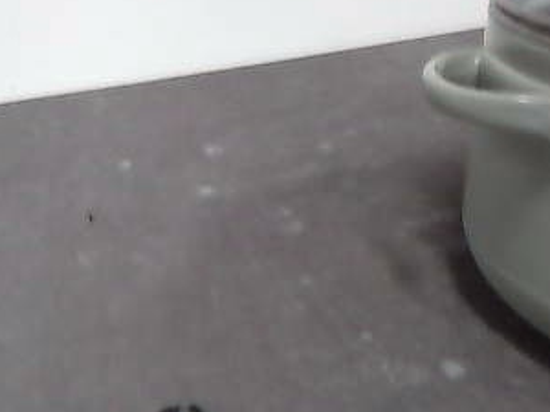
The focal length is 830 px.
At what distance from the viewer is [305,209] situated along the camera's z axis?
516 mm

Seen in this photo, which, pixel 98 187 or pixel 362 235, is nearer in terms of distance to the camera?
pixel 362 235

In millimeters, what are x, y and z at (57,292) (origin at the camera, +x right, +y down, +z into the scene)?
(-118, 47, 442)

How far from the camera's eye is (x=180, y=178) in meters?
0.569

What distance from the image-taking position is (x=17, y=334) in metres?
0.406

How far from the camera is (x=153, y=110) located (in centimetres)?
70.0

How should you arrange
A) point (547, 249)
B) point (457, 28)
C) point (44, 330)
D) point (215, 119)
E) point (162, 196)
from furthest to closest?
point (457, 28)
point (215, 119)
point (162, 196)
point (44, 330)
point (547, 249)

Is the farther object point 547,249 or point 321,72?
point 321,72

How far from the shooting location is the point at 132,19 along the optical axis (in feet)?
2.510

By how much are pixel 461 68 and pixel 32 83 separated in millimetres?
509

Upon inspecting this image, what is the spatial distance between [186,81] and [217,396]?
1.505 feet

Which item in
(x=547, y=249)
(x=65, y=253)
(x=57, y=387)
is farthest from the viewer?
(x=65, y=253)

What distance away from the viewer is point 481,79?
0.357 meters

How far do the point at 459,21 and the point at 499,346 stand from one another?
0.545 m

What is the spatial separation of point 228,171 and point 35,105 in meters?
0.251

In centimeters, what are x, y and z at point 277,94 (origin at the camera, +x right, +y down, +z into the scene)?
(0.2, -9.4, 71.2)

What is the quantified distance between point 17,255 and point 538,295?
29.1 centimetres

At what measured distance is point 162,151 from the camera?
0.617 metres

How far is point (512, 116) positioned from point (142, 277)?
0.732ft

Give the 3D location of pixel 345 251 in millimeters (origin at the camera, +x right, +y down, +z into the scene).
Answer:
(39, 25, 465)

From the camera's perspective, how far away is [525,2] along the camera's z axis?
0.371 meters

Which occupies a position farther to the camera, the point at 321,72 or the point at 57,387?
the point at 321,72

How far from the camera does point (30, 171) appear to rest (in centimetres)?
59.7
